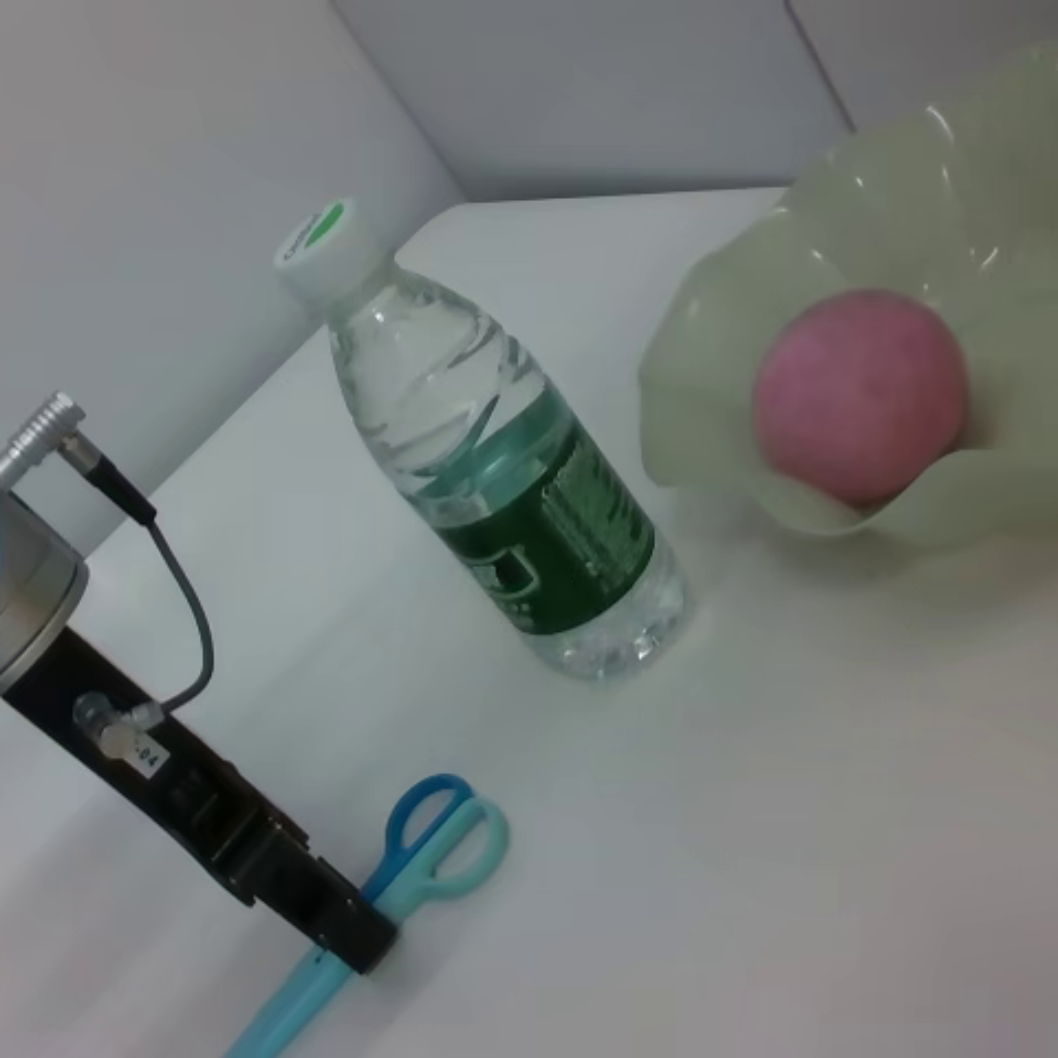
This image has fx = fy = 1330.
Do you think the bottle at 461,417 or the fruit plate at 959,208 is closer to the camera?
the bottle
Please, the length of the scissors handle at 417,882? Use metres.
0.047 m
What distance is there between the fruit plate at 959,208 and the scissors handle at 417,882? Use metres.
0.302 m
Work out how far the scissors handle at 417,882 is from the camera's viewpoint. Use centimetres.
42.6 cm
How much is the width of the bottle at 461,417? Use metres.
0.057 m
